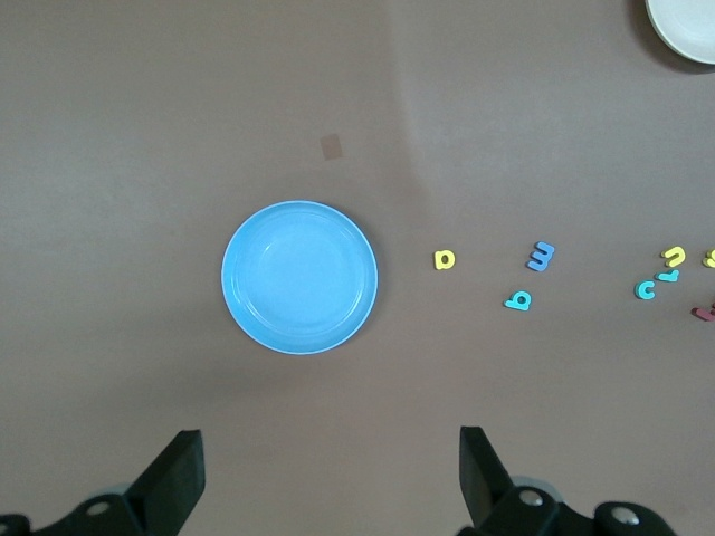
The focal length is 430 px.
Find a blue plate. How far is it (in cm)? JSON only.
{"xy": [298, 273], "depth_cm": 56.7}
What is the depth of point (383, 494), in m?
0.617
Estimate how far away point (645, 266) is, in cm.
57.2
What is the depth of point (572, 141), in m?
0.550
